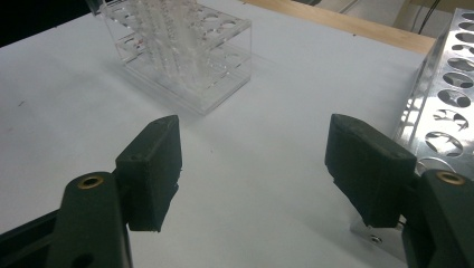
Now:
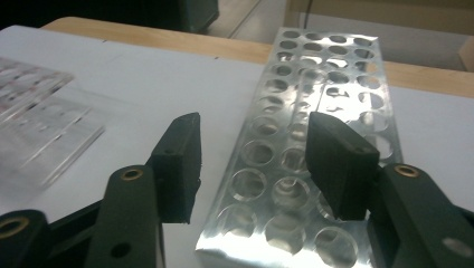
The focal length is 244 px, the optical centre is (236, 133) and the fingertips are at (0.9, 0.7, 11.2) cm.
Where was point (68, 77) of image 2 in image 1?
[247, 24]
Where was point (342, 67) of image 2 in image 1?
out of view
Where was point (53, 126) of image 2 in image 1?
[219, 66]
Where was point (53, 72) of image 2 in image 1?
[234, 18]
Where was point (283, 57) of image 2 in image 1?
[465, 38]
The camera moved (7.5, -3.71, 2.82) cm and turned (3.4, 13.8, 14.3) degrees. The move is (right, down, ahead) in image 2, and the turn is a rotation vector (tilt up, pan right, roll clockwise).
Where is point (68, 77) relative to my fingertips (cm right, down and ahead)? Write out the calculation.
In image 1: (247, 24)
Lens distortion: small
With the camera's turn undone = (247, 24) rotated by (-3.4, -13.8, -14.3) degrees = (163, 46)
Parallax in x = 163 − 68 = 95 px
Pixels from centre = 163 − 236 = -73 px
Depth = (focal length × move right − pixels from centre × move ahead) / parallax = (244 × 7.5 − (-73) × 2.82) / 95 = (1830 − (-205.86)) / 95 = 2035.86 / 95 = 21.4 cm
Right of the camera ≈ -14.9 cm
Down from the camera ≈ -5.0 cm
Offset = (right, down, depth) − fingertips = (-14.9, -5.0, 21.4) − (0.9, 0.7, 11.2) = (-15.8, -5.7, 10.2) cm
Between the fingers? no
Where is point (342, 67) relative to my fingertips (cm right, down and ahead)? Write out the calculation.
In image 1: out of view, so can't triangulate
Depth ≈ 21.1 cm
Right of the camera = (x − centre x) × depth / focal length = (342 − 236) × 21.1 / 244 = 9.2 cm
Down from the camera = (y − centre y) × depth / focal length = (67 − 133) × 21.1 / 244 = -5.7 cm
Offset = (right, down, depth) − fingertips = (9.2, -5.7, 21.1) − (0.9, 0.7, 11.2) = (8.3, -6.4, 9.9) cm
Between the fingers? no
